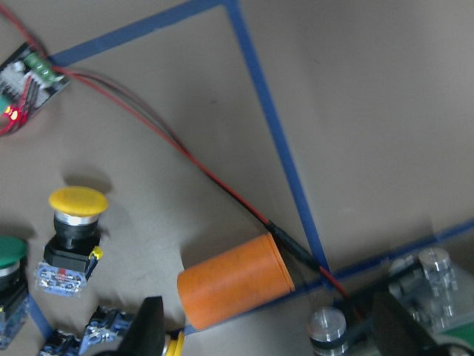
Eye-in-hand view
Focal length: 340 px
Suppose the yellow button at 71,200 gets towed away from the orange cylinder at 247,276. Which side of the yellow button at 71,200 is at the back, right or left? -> right
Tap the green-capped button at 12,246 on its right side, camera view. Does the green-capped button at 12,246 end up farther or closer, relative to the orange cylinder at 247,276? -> farther
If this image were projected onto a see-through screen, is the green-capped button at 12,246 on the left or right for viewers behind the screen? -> right
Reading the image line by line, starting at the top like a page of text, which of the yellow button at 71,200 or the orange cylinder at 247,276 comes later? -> the orange cylinder
